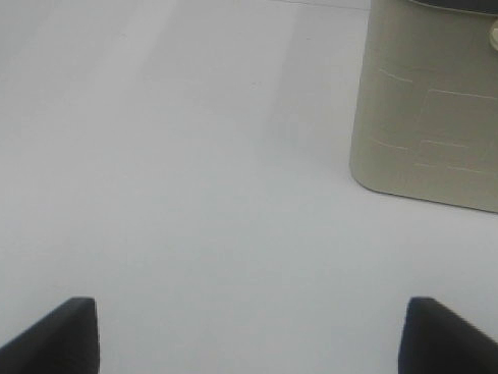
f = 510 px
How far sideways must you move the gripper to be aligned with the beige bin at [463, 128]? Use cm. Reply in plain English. That's 16.9cm right.
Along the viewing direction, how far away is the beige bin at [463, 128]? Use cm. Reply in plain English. About 39.1cm from the camera.
